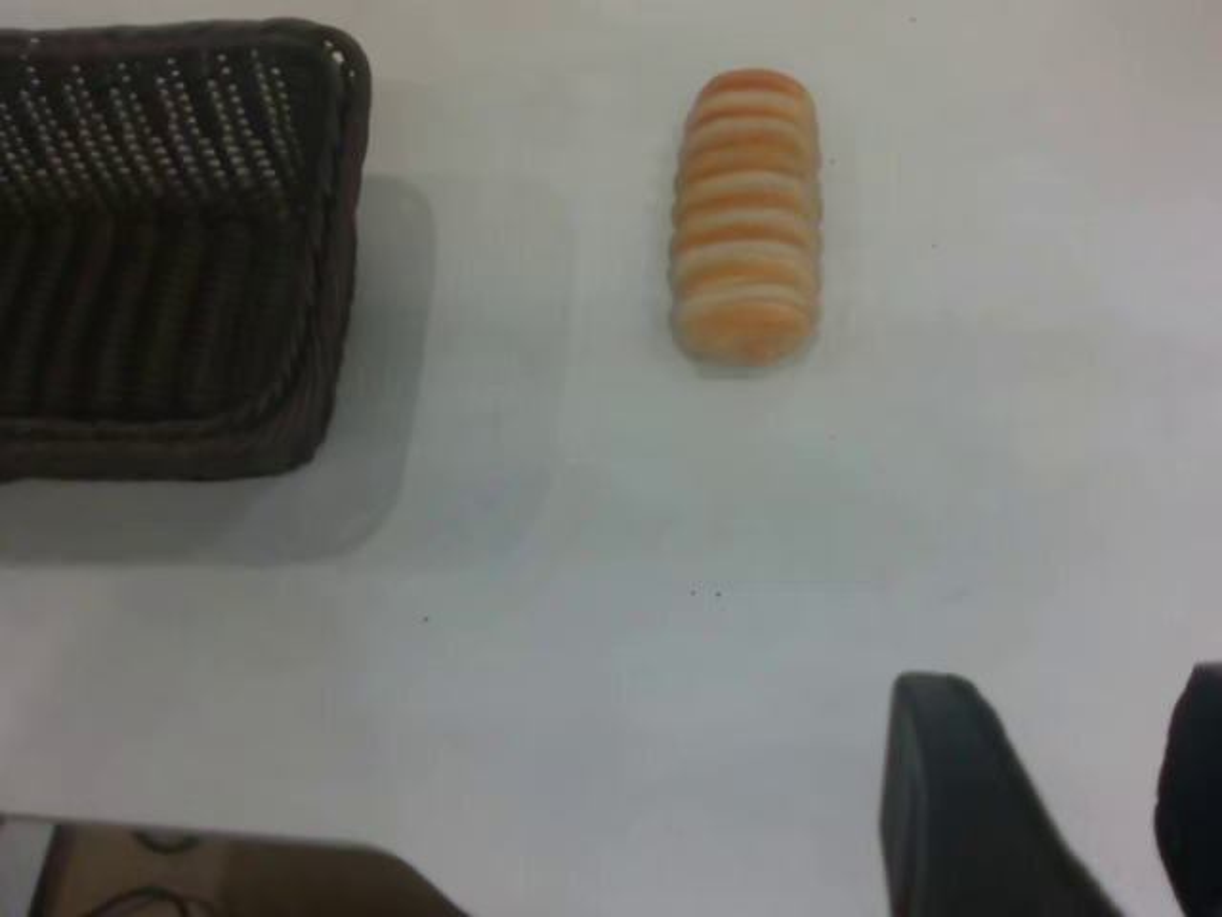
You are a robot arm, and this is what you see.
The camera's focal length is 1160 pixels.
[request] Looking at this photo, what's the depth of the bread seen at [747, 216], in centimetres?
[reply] 47.1 centimetres
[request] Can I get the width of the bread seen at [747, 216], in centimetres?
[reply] 6.2 centimetres
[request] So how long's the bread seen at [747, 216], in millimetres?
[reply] 128 millimetres
